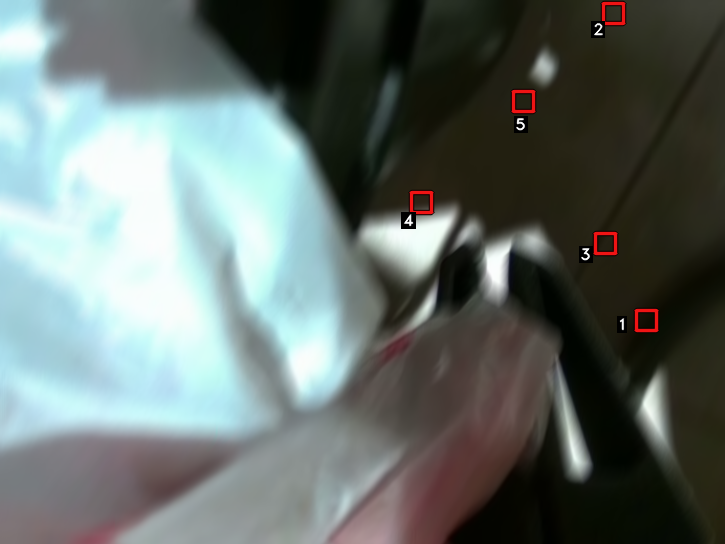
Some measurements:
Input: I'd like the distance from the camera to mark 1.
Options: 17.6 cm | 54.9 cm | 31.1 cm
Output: 31.1 cm
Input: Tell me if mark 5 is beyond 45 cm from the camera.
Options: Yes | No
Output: No
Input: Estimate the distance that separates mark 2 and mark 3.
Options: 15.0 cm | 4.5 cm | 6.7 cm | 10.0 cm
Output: 10.0 cm
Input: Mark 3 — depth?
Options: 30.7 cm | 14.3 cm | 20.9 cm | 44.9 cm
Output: 30.7 cm
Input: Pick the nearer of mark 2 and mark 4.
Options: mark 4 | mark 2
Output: mark 2
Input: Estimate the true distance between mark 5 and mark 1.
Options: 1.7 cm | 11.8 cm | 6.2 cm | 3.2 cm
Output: 11.8 cm
